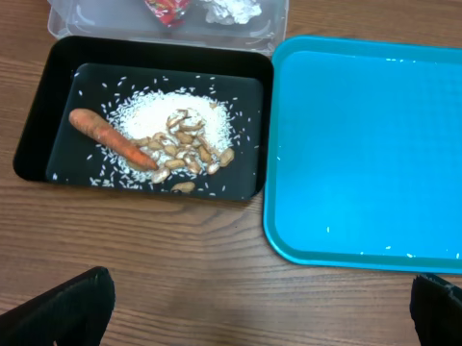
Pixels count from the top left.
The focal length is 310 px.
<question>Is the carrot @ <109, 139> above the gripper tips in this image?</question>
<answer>Yes</answer>
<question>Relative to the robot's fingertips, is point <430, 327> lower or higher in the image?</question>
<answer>Lower</answer>
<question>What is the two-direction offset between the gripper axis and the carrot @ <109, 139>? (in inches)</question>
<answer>Left: 7.0 inches, down: 2.0 inches</answer>
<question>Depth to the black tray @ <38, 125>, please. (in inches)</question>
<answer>13.8 inches</answer>
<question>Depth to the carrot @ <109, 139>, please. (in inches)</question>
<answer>14.0 inches</answer>
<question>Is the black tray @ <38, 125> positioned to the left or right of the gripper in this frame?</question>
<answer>Left</answer>
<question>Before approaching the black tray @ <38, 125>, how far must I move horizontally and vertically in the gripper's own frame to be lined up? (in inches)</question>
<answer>Left: 10.0 inches, down: 1.3 inches</answer>
